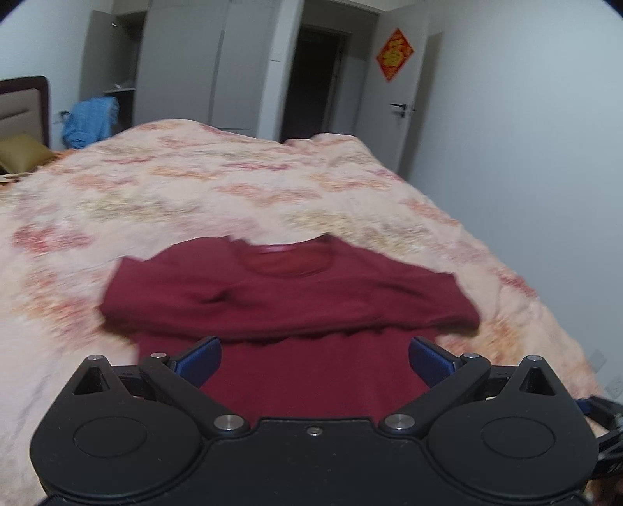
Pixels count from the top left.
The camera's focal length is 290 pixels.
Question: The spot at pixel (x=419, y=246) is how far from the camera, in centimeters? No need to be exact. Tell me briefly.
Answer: Relative to the camera, the spot at pixel (x=419, y=246) sits at a depth of 60 centimeters.

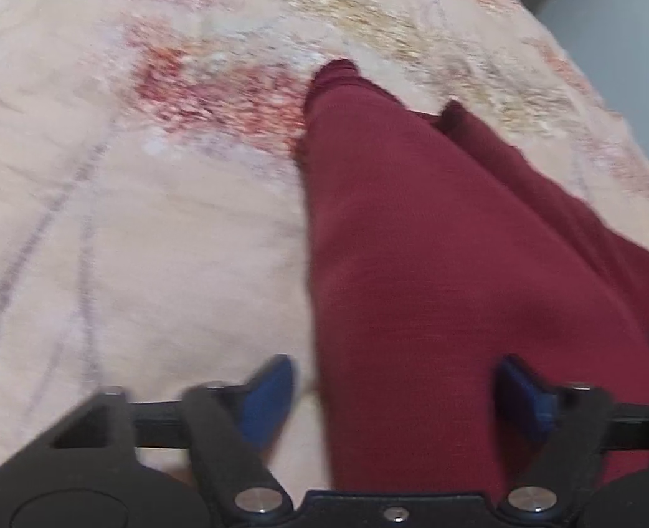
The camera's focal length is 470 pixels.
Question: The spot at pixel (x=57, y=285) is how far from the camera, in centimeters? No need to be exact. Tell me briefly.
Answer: Relative to the camera, the spot at pixel (x=57, y=285) sits at a depth of 16 centimeters.

